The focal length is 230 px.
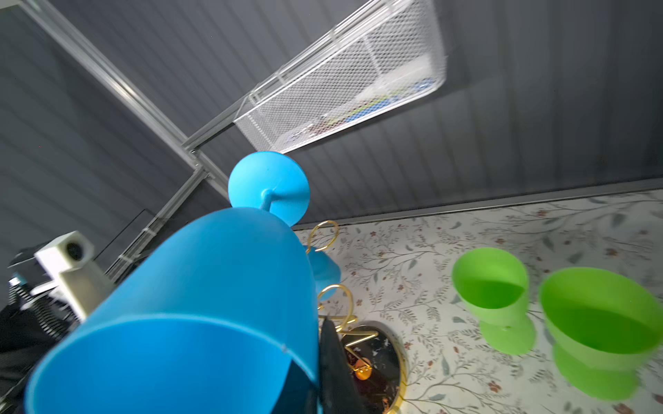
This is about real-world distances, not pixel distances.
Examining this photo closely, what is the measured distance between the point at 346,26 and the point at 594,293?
47.2 cm

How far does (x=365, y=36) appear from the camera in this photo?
0.294 metres

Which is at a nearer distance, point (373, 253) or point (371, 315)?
point (371, 315)

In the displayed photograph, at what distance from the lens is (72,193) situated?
61.3cm

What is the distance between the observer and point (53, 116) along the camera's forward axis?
0.605m

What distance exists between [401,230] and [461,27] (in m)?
0.430

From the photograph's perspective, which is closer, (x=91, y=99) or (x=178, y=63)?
(x=178, y=63)

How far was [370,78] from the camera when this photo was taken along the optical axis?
39.0 cm

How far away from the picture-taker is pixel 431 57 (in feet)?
1.013

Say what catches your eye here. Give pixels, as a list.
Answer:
- blue wine glass [201,294]
- mesh basket [340,94]

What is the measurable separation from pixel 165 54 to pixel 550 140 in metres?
0.879

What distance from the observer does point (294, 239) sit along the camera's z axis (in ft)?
0.374

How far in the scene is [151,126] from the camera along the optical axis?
768 mm

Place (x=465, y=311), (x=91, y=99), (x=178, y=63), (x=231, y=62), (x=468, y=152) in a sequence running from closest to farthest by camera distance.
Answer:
(x=465, y=311), (x=468, y=152), (x=231, y=62), (x=178, y=63), (x=91, y=99)

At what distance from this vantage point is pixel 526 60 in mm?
362

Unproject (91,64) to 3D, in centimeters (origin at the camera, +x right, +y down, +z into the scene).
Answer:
(-66.0, -37.2, 66.5)

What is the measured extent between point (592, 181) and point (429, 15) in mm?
465

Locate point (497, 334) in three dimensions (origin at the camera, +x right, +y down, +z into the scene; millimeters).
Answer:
(294, 205, 387)
